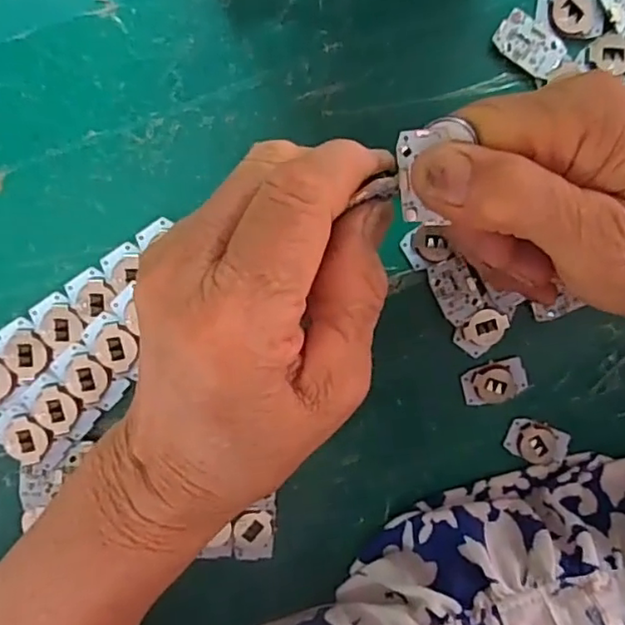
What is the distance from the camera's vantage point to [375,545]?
0.283 meters

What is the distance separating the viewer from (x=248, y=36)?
24.7 cm

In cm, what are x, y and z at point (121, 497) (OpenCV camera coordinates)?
(-6.1, 6.1, 20.4)

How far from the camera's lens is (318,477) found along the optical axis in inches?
10.85

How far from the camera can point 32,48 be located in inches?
9.72

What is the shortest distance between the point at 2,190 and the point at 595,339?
0.873ft

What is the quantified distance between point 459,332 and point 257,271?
13.5cm

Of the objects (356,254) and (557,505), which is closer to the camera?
(356,254)

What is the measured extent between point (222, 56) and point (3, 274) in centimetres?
12.8

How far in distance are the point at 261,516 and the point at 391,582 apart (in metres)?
0.066

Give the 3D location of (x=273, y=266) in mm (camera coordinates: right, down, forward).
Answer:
(-9, -12, 157)

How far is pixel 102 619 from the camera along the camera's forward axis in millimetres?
205

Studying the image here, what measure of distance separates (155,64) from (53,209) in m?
0.073

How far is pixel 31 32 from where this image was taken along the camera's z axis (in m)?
0.246

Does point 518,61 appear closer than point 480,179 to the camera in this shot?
No

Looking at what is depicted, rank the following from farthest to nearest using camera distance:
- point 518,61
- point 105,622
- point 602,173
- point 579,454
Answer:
point 579,454, point 518,61, point 105,622, point 602,173

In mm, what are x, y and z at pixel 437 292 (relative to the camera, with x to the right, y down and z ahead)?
(57, -9, 259)

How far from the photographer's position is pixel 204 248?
0.165 metres

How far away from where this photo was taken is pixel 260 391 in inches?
6.40

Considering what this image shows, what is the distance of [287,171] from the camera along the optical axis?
16.4cm

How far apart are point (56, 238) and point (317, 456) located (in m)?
0.146

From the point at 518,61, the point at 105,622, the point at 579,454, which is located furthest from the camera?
the point at 579,454

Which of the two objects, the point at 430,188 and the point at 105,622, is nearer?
the point at 430,188
